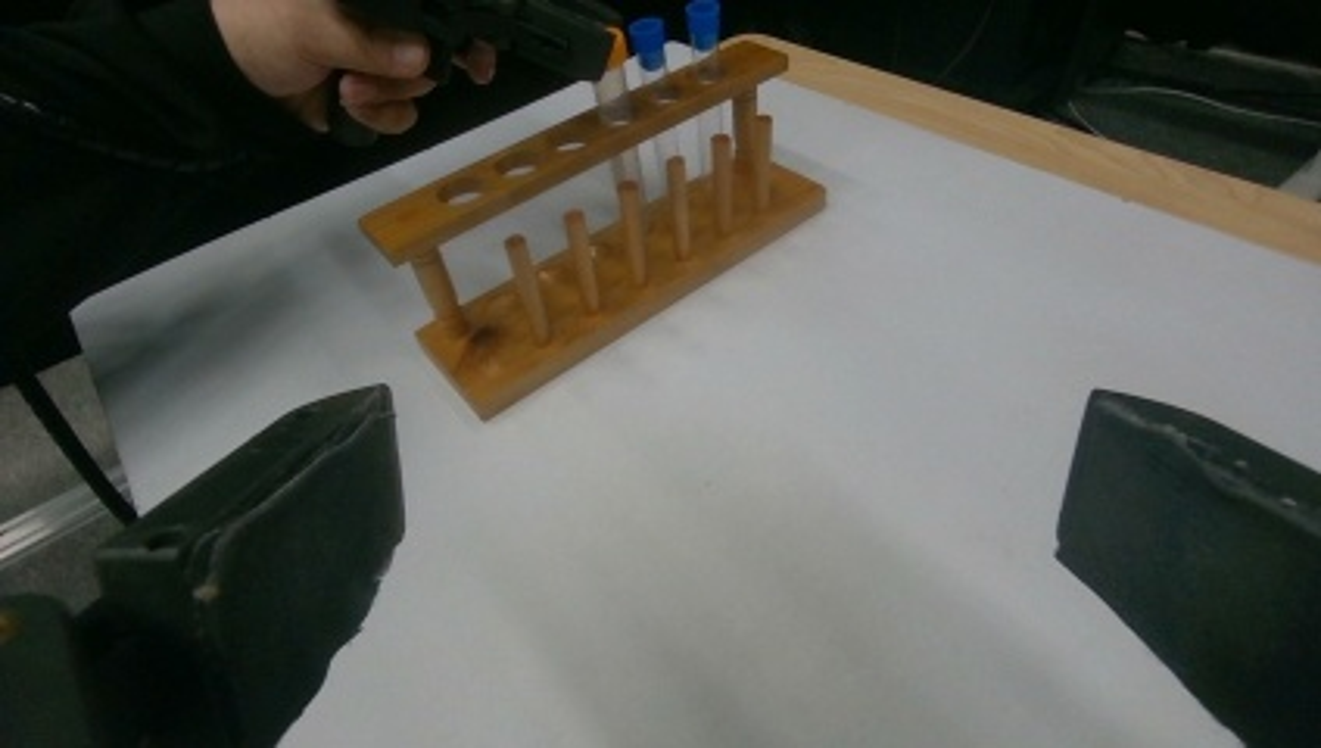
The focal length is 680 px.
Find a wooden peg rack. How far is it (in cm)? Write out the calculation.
Location: (503, 341)
Edges: (435, 311), (770, 144)
Size in pixels = √((770 - 435)² + (311 - 144)²) = 374 px
Real size ≈ 20.0 cm
Depth = focal length × real size / size in pixels = 680 × 20.0 / 374 = 36.4 cm
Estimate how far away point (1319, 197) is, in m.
1.282
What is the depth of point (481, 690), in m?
0.234
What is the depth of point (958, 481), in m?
0.271
